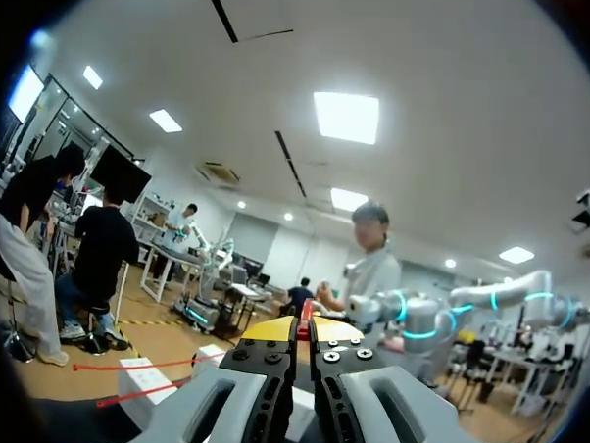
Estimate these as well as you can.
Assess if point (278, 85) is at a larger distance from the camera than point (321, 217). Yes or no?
no
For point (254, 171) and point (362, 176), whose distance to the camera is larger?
point (254, 171)
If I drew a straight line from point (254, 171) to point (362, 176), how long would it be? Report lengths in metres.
1.94
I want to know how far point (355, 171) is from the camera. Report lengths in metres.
2.60
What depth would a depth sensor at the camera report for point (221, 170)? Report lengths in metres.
4.07
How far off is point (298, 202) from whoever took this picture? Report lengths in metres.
4.35
